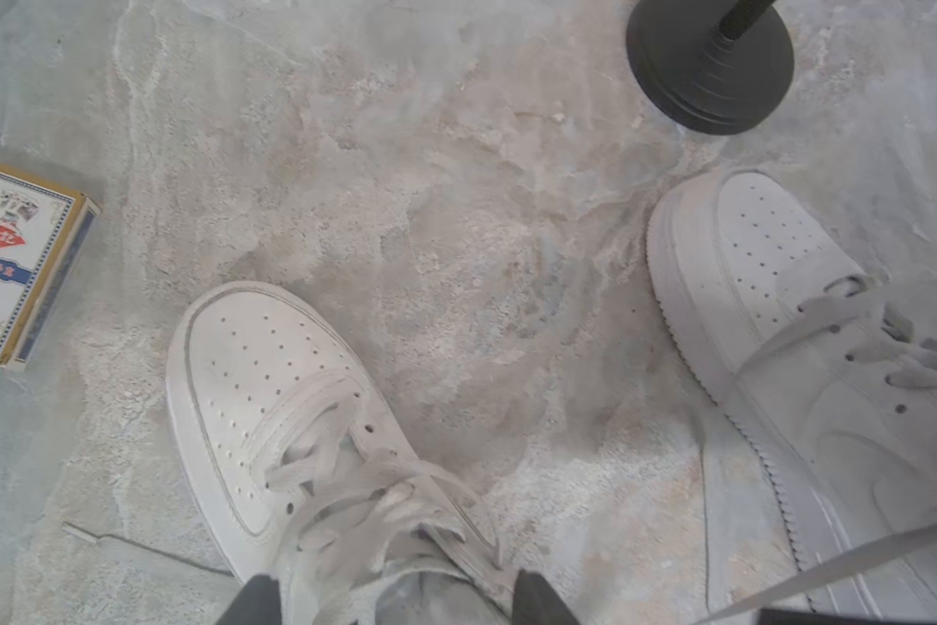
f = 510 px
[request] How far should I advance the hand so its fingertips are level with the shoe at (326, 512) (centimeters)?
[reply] 7.7 cm
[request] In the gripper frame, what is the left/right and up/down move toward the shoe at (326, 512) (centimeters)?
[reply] 2.7 cm to the left, 6.5 cm down
